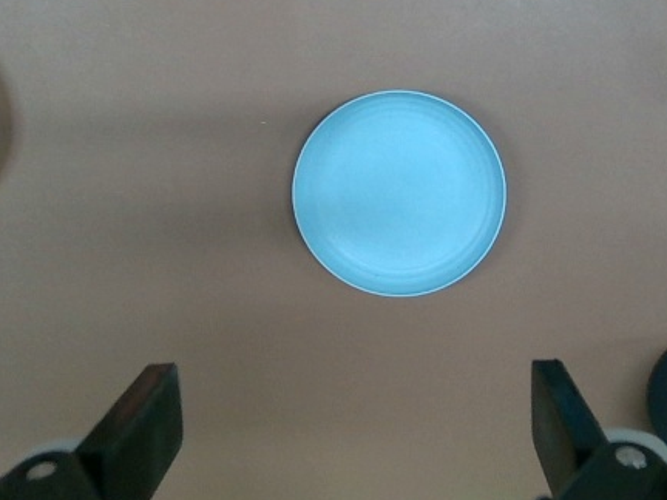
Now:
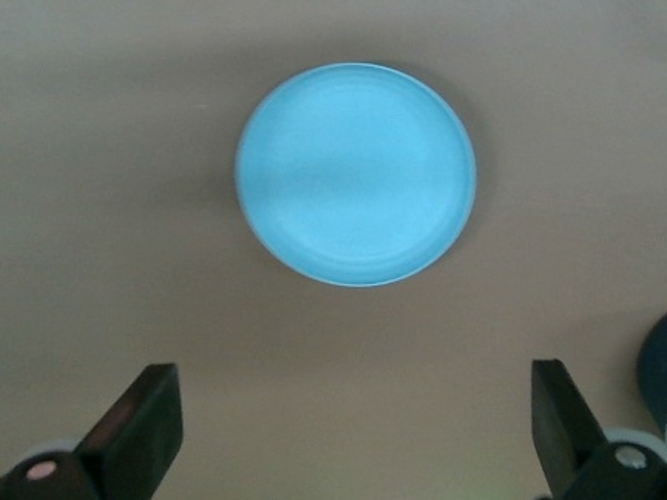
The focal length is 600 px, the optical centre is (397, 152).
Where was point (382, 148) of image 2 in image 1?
[423, 170]
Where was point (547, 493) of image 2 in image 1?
on the gripper
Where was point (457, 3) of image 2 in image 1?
[498, 45]
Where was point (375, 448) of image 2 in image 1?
[395, 459]
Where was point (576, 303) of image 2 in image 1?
[592, 326]
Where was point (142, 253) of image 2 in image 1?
[196, 255]
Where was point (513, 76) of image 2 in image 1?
[544, 112]
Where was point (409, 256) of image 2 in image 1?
[441, 272]
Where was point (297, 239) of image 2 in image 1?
[339, 250]
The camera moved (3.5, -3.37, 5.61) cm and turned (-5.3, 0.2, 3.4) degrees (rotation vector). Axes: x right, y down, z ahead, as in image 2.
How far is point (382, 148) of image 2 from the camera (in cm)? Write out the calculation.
Same point in image 1: (423, 170)
Lens distortion: small
Without the rotation = (423, 170) rotated by (5.3, -0.2, -3.4) degrees = (420, 113)
Shift in x = 420 - 382 = 38 px
Pixels from centre = 420 - 397 = 23 px
Depth = (focal length · move right - pixels from centre · move ahead) / shift = (600 · 3.5 - 23 · 5.61) / 38 = (2100 - 129.03) / 38 = 1970.97 / 38 = 51.9 cm
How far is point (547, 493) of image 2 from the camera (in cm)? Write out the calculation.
Same point in image 1: it moves with the camera, so can't triangulate
Estimated depth ≈ 61.5 cm
